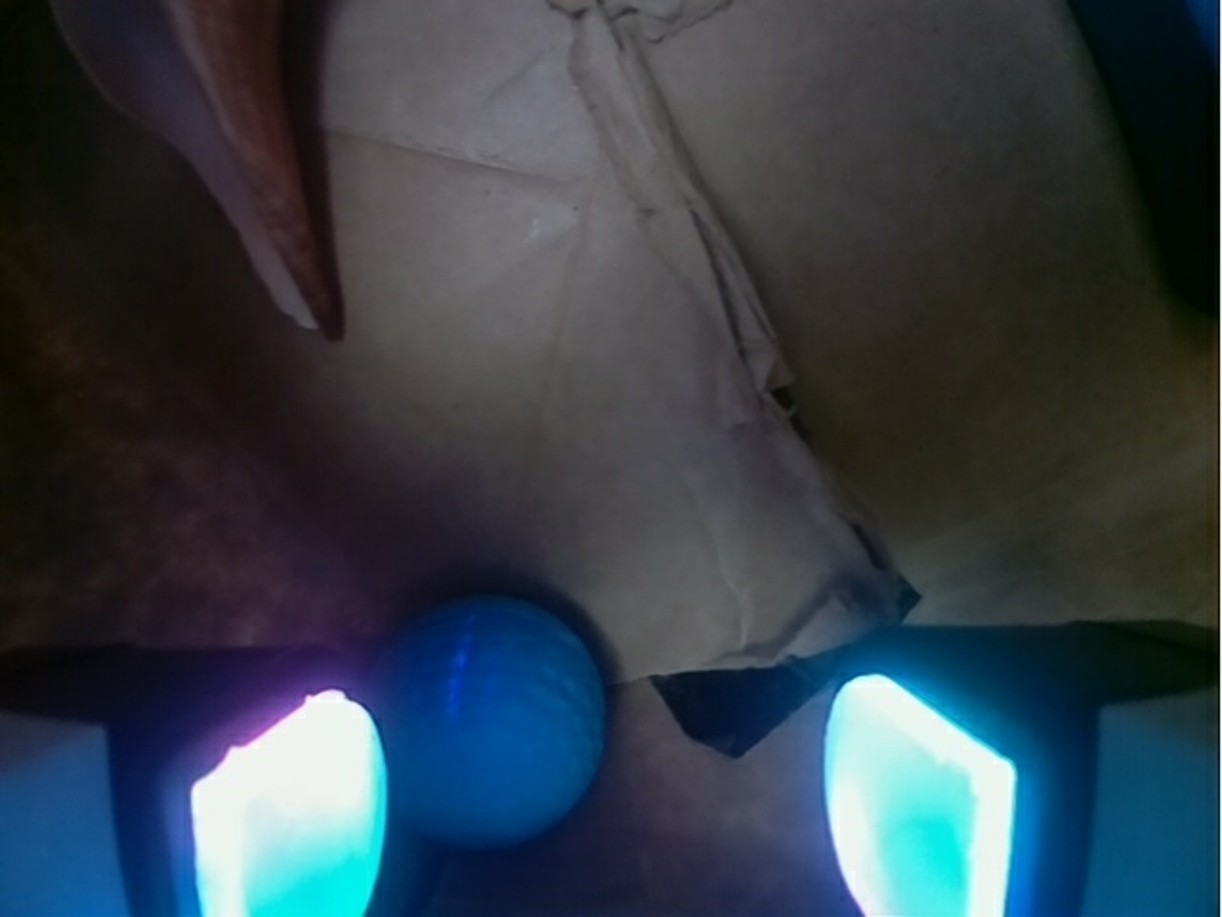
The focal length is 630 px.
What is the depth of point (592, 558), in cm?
11.1
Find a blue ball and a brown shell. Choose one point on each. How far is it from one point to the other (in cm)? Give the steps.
Blue ball: at (501, 717), depth ≈ 9.5 cm
Brown shell: at (231, 134), depth ≈ 7.5 cm
Difference across the image ≈ 8.5 cm
Depth difference = 9.5 - 7.5 = 2.0 cm
Straight-line distance = sqrt(difference across the image^2 + depth difference^2) = sqrt(8.5^2 + 2.0^2) = 8.7 cm
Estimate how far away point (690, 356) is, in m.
0.093
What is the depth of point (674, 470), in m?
0.102
